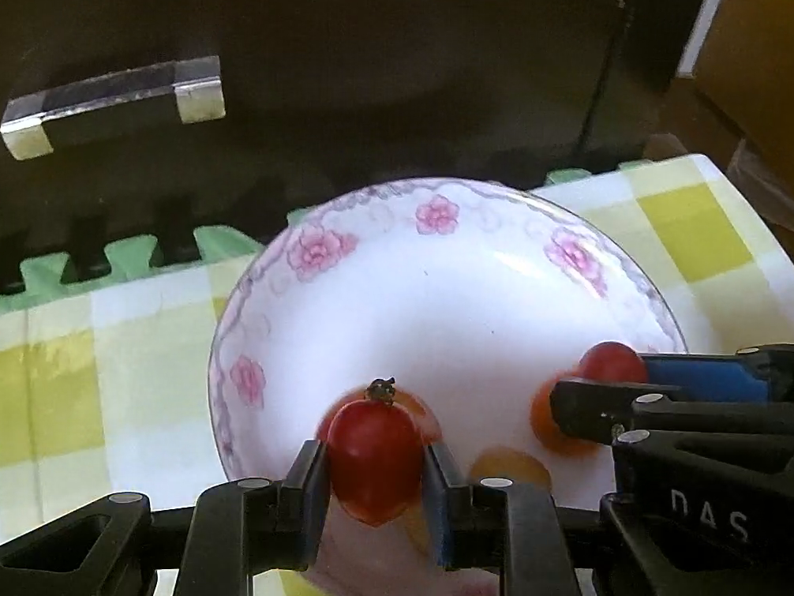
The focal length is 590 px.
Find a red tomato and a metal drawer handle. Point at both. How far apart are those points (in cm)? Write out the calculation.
Red tomato: pixel (372, 441), depth ≈ 14.3 cm
Metal drawer handle: pixel (121, 103), depth ≈ 19.7 cm
Gap across the image ≈ 14.7 cm
Depth gap = 19.7 − 14.3 = 5.4 cm
Straight-line distance = √(gap across the image² + depth gap²) = √(14.7² + 5.4²) = 15.7 cm
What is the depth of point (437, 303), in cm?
25.4
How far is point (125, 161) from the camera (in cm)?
23.8
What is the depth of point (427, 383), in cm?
23.6
